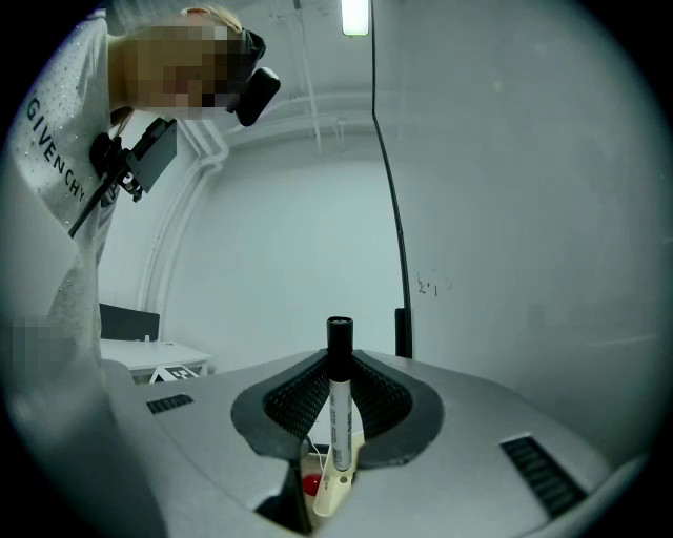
In this picture, how far from the camera is the whiteboard marker at pixel (x=340, y=399) in inches? No need to be exact.
Answer: 4
Can you tell if pixel (x=190, y=227) is more than 30in away from the camera? True or false?
Answer: True
Work out how far pixel (x=419, y=148) is from the camera's viewpoint. Measure in inches. No need to be exact.
Answer: 6
Which object has the greater depth, pixel (x=426, y=275) or pixel (x=230, y=368)?
Answer: pixel (x=230, y=368)
Along the viewing direction, how far away is pixel (x=403, y=227) in inches? No need to be exact.
Answer: 9
What distance is there between pixel (x=426, y=275) and the whiteboard marker at pixel (x=340, y=399) in inches? No need to be exact.
Answer: 6
What's the distance between pixel (x=323, y=129) and pixel (x=403, y=227) in inches? No need to be exact.
Answer: 95
How far does pixel (x=323, y=129) lie from the point of view of this shot in inches? No need to be exact.
Answer: 70
